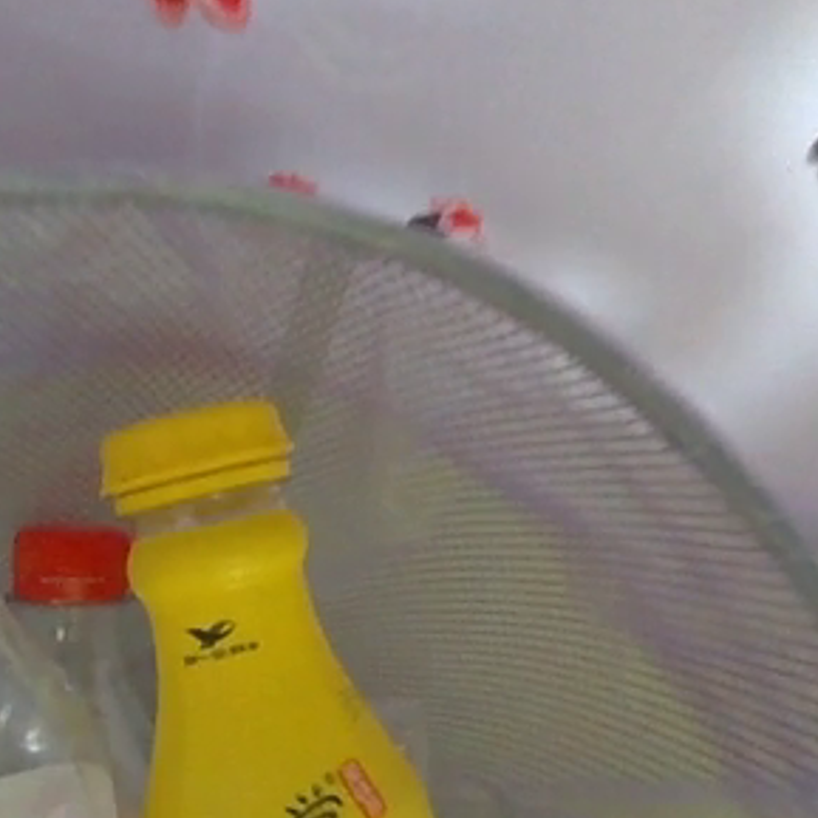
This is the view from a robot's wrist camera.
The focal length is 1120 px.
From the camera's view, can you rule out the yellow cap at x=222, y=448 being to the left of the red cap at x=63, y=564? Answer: yes
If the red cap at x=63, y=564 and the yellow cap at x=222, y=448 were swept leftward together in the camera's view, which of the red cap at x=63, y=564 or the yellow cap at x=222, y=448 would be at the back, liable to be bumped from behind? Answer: the yellow cap
